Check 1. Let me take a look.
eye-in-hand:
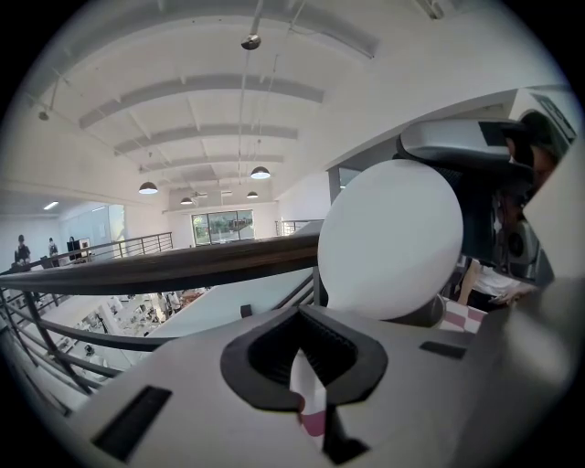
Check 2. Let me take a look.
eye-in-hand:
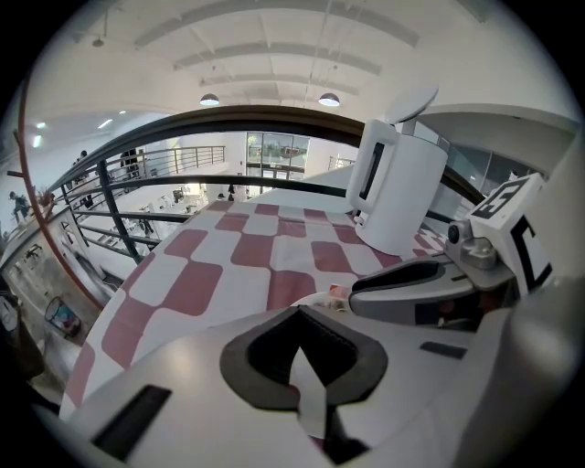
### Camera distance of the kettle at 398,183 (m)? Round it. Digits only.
0.2

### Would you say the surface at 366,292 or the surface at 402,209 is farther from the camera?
surface at 402,209

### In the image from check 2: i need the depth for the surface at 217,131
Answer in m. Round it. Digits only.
0.3

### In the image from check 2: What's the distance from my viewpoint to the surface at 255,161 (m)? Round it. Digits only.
6.1

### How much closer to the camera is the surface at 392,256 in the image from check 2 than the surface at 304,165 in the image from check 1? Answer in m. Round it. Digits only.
3.2

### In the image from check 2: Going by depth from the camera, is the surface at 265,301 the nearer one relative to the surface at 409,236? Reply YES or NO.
YES

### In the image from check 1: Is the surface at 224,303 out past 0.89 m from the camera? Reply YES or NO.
YES

